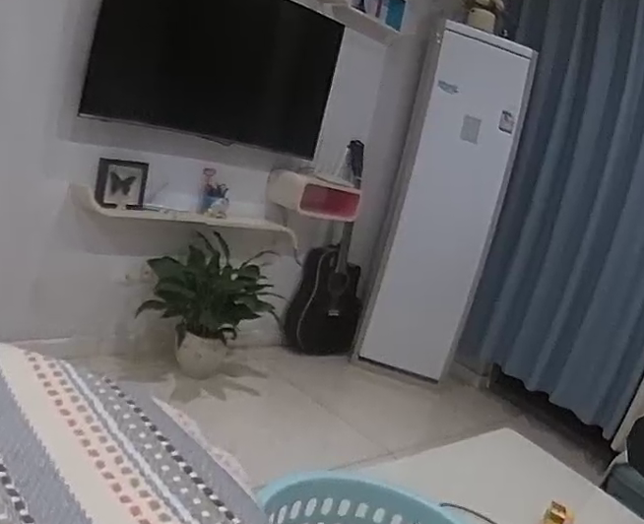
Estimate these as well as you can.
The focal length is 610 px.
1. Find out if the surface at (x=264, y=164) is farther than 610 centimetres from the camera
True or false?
false
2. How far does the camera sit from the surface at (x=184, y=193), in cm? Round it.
The surface at (x=184, y=193) sits about 225 centimetres away.
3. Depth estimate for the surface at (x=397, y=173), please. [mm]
Approximately 3089 millimetres.
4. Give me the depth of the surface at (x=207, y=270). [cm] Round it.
The depth is 217 centimetres.
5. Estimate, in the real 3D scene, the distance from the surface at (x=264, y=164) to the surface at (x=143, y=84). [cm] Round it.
approx 69 centimetres
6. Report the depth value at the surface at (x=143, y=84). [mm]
It's roughly 1925 millimetres from the lens.
